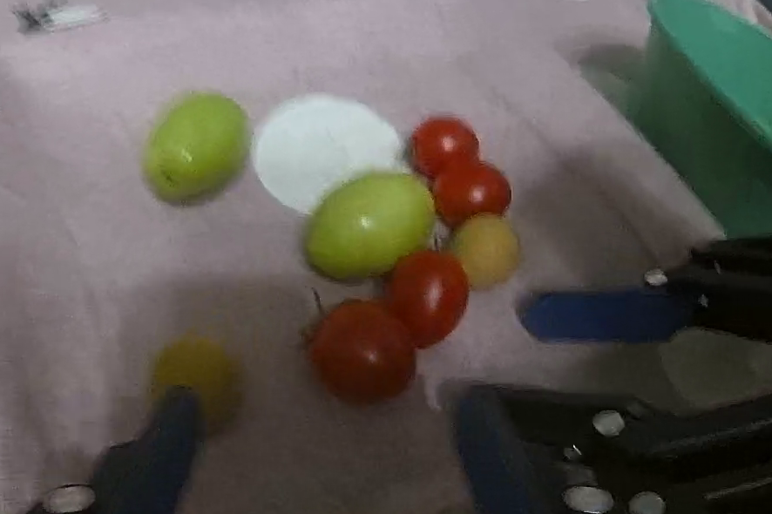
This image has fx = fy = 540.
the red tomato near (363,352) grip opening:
28 mm
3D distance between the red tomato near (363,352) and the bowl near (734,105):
173 mm
